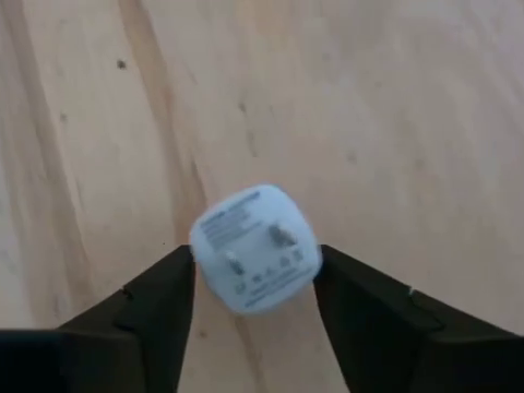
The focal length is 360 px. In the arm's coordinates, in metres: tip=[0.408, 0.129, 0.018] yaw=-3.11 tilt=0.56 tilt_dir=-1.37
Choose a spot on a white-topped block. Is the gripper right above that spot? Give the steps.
White-topped block: pixel (239, 223)
Where the gripper would land: (253, 258)
Gap right in the picture ~ -0.003 m
Gap up in the picture ~ 0.008 m
Picture right, in the arm's axes = (cos(yaw), sin(yaw)) = (cos(-3.11), sin(-3.11)) = (-1.000, -0.032)
Picture up, in the arm's axes = (-sin(yaw), cos(yaw)) = (0.032, -1.000)
Move = gap right * picture right + gap up * picture up = -0.003 * (-1.000, -0.032) + 0.008 * (0.032, -1.000) = (0.003, -0.008) m
New position = tip + move = (0.408, 0.129) + (0.003, -0.008) = (0.411, 0.121) m
Length of the move = sqrt(0.003**2 + (-0.008)**2) = 0.009 m
Lined up (within 0.02 m)? 0.009 < 0.02, so yes
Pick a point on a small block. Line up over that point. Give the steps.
Small block: pixel (255, 250)
Where the gripper would land: (253, 258)
Gap right in the picture ~ 0.001 m
Gap up in the picture ~ 0.001 m
Picture right, in the arm's axes = (cos(yaw), sin(yaw)) = (cos(-3.11), sin(-3.11)) = (-1.000, -0.032)
Picture up, in the arm's axes = (-sin(yaw), cos(yaw)) = (0.032, -1.000)
Move = gap right * picture right + gap up * picture up = 0.001 * (-1.000, -0.032) + 0.001 * (0.032, -1.000) = (-0.001, -0.001) m
New position = tip + move = (0.408, 0.129) + (-0.001, -0.001) = (0.407, 0.128) m
Length of the move = sqrt((-0.001)**2 + (-0.001)**2) = 0.001 m
Lined up before the move (within 0.02 m)? 0.001 < 0.02, so yes
